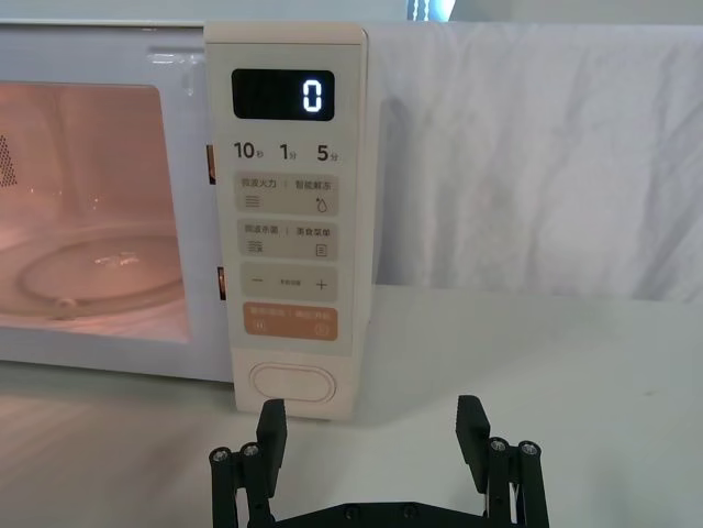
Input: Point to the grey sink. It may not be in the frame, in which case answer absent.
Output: absent
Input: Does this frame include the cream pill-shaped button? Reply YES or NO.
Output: YES.
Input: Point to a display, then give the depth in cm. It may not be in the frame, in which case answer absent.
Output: <282, 94>, 21.9 centimetres
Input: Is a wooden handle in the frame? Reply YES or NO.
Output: NO.
